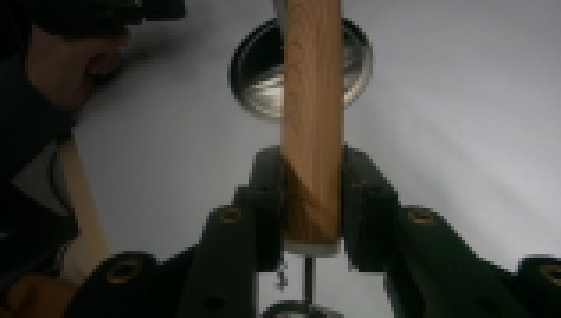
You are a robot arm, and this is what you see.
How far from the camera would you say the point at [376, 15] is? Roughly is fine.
~308 mm
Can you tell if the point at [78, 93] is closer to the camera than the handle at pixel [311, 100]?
no
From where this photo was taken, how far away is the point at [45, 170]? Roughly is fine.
~1193 mm
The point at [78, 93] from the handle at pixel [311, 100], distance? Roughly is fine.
~330 mm
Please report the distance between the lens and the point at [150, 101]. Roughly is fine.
~321 mm
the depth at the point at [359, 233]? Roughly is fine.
~78 mm
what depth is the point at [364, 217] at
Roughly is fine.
~76 mm
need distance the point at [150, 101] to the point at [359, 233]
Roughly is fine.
~307 mm
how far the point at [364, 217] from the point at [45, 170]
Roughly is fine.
~1501 mm
